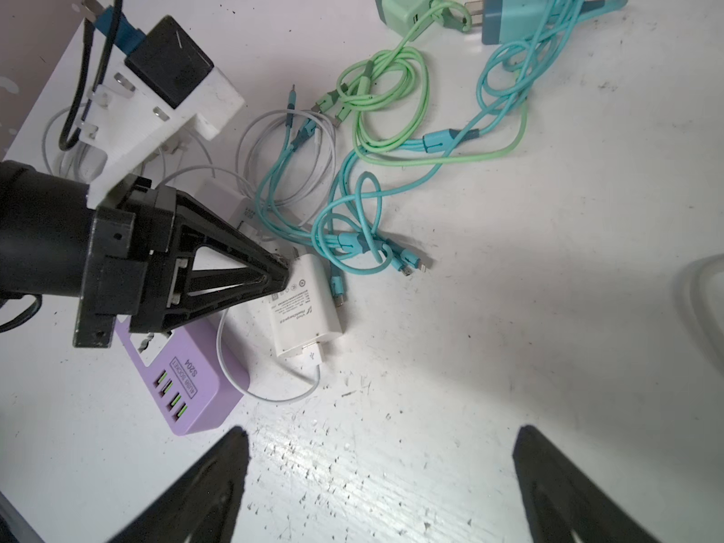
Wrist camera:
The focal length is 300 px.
Query: What is the distance between the camera and the spot at pixel column 463, row 440? Tell me briefly.
Result: About 7.3 inches from the camera.
Query: Say the depth of the table at column 514, row 306. Tell me briefly.
Result: Estimated at 7.6 inches.
Query: Along the viewing direction, how far away is the spot at pixel column 641, row 307? Tell me briefly.
Result: 6.6 inches or so.
